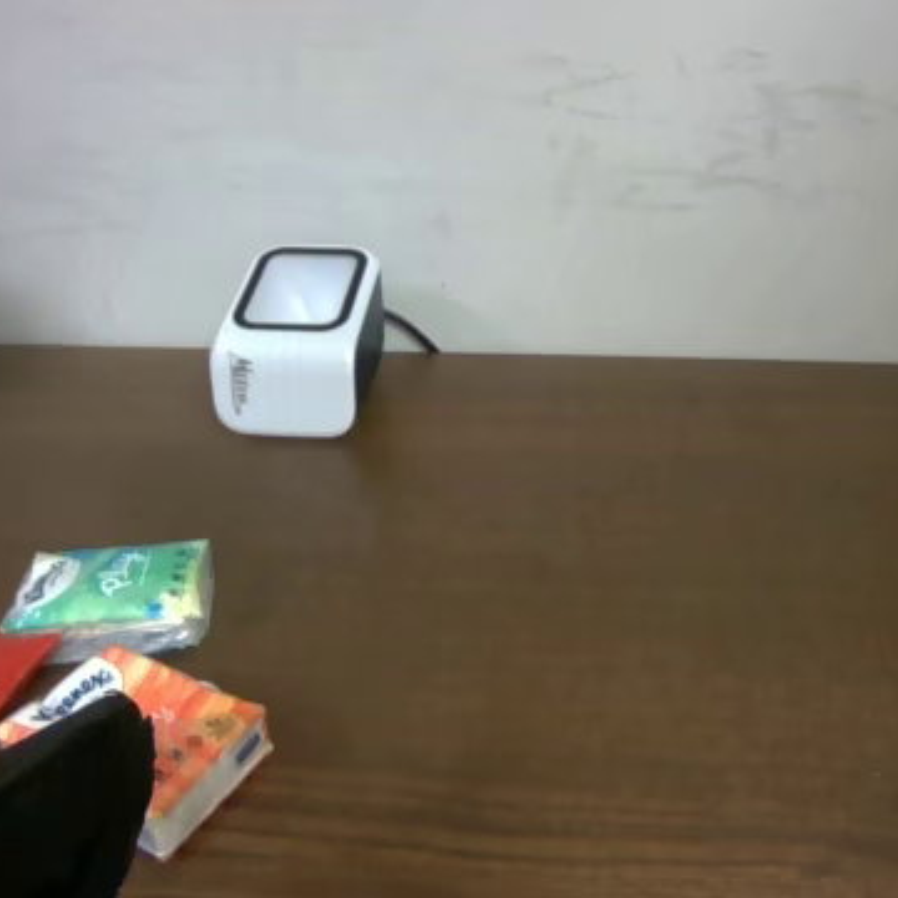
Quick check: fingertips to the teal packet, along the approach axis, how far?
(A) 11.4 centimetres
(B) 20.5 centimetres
B
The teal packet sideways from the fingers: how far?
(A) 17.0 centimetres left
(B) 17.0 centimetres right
A
